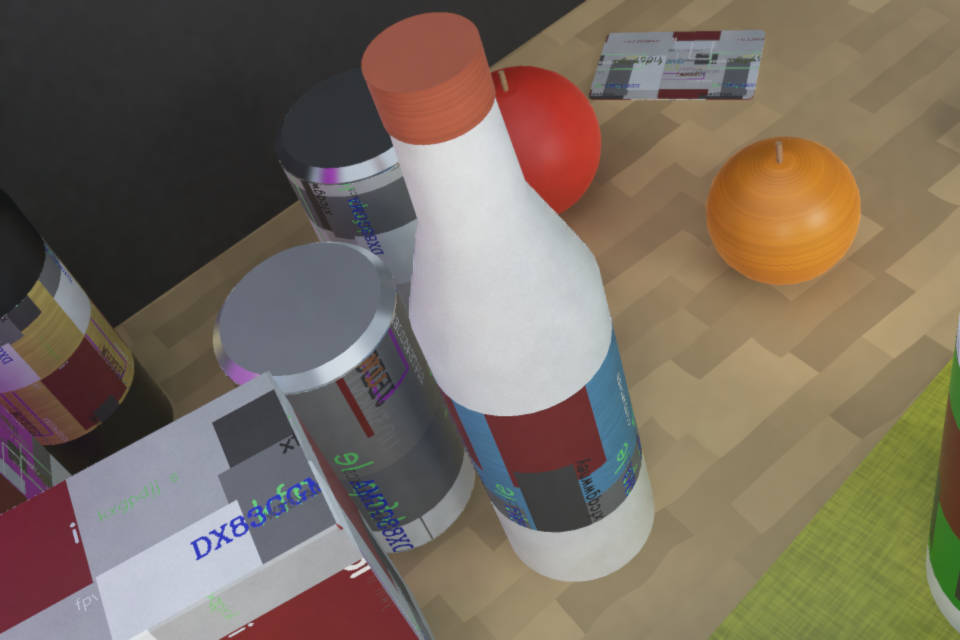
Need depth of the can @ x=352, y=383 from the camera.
373 millimetres
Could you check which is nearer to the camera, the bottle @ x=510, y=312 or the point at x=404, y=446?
the bottle @ x=510, y=312
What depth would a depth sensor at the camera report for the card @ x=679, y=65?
601 millimetres
